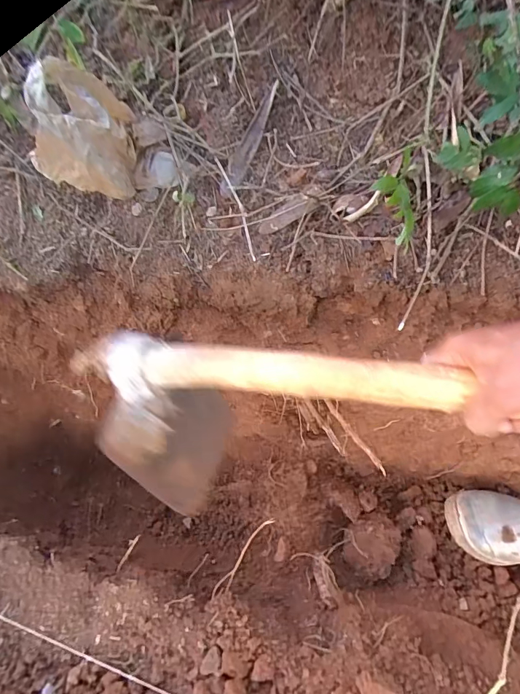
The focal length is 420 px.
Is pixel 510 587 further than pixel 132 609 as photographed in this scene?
Yes

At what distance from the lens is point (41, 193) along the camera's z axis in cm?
58.5

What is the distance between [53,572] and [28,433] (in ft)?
1.10

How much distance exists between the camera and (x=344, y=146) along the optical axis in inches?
21.12

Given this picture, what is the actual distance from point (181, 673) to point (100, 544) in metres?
0.27

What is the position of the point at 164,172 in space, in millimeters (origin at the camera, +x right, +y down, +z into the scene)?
(-121, -223, 539)

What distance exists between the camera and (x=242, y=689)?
0.47 m

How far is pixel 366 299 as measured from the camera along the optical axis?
1.761 ft

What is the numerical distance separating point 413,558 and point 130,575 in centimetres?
40.7

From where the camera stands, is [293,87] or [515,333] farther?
[293,87]

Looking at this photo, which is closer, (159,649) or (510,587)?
(159,649)

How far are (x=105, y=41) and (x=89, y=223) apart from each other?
0.28 meters

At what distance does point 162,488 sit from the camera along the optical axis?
50.3cm

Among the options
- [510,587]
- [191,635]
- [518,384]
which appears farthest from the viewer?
[510,587]

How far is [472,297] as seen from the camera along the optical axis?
0.51 metres

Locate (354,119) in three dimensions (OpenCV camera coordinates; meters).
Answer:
(0.121, -0.292, 0.541)

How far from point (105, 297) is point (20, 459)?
391mm

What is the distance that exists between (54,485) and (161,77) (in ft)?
2.33

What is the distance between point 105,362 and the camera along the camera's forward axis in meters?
0.44

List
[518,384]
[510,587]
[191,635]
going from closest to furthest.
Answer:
[518,384] → [191,635] → [510,587]

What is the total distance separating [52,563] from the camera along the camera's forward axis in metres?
0.56

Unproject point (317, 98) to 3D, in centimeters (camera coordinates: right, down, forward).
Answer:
(7.6, -32.5, 55.3)

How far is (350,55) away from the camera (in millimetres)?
551
